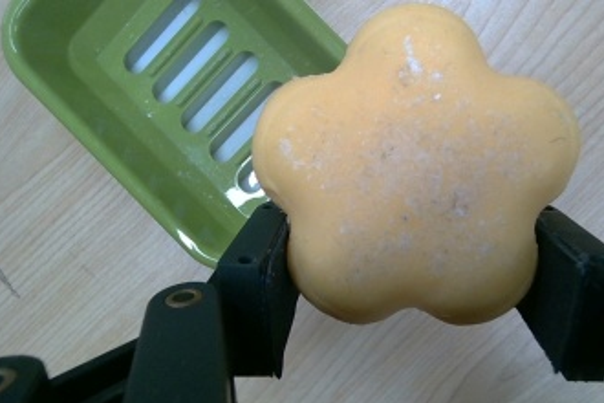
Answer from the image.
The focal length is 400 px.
more distant: the green slotted soap dish or the soap bar: green slotted soap dish
width of the soap bar (millimetres): 62
the green slotted soap dish at (x=156, y=74) to the soap bar at (x=418, y=147) straight line (millimetres): 144
